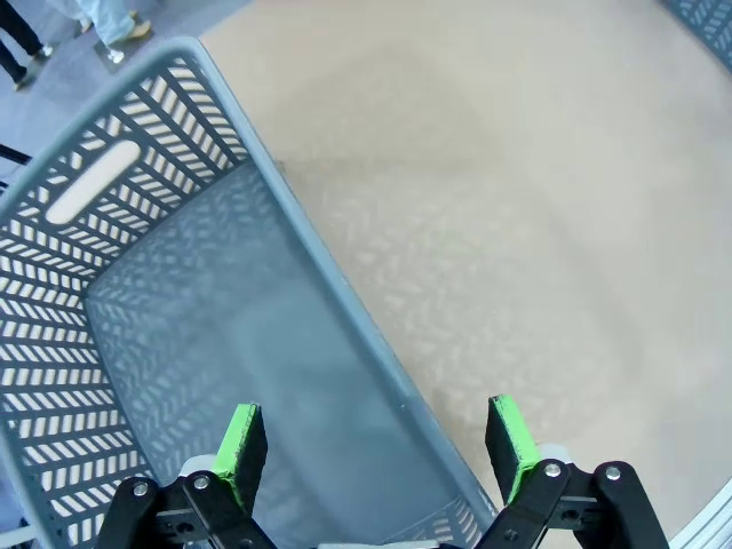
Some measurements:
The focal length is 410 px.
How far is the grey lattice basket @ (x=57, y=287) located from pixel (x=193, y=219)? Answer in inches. 5.1
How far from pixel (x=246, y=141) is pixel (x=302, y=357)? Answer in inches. 6.0
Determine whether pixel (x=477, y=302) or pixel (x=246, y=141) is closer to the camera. pixel (x=246, y=141)
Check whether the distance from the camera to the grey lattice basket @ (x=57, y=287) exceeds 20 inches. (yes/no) no
